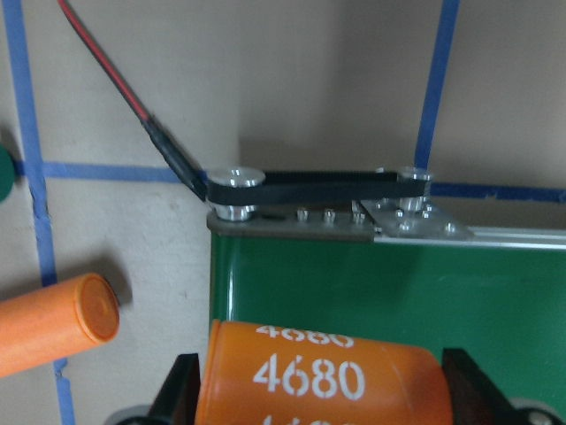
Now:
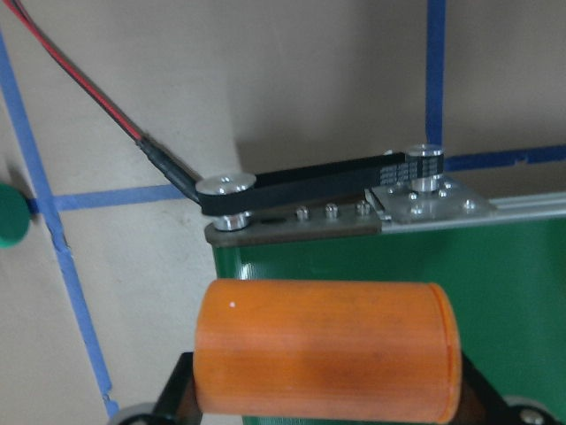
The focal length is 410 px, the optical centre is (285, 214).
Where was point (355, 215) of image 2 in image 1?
[350, 223]
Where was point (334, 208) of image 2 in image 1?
[332, 214]
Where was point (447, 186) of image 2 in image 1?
[429, 208]
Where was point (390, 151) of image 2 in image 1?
[382, 169]
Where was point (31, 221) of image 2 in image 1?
[14, 184]
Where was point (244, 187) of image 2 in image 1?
[254, 182]
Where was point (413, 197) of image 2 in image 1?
[399, 214]
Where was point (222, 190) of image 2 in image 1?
[233, 182]
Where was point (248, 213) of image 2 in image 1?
[253, 207]
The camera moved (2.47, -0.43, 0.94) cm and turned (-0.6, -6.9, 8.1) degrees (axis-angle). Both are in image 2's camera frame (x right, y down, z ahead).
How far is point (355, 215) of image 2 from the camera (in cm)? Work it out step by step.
In image 1: (350, 223)
Lens distortion: small
Corrected for the turn = (350, 223) rotated by (0.6, 6.9, -8.1) degrees = (402, 206)
Shift in x = 402 − 355 = 47 px
Pixels from centre = 402 − 285 = 117 px
Depth = (focal length × move right − pixels from centre × move ahead) ÷ shift = (410 × 2.47 − 117 × 0.94) ÷ 47 = (1012.7 − 109.98) ÷ 47 = 902.72 ÷ 47 = 19.2 cm
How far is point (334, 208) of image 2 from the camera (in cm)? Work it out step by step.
In image 1: (332, 214)
Lens distortion: small
Corrected for the turn = (332, 214) rotated by (0.6, 6.9, -8.1) degrees = (382, 199)
Shift in x = 382 − 334 = 48 px
Pixels from centre = 382 − 285 = 97 px
Depth = (focal length × move right − pixels from centre × move ahead) ÷ shift = (410 × 2.47 − 97 × 0.94) ÷ 48 = (1012.7 − 91.18) ÷ 48 = 921.52 ÷ 48 = 19.2 cm
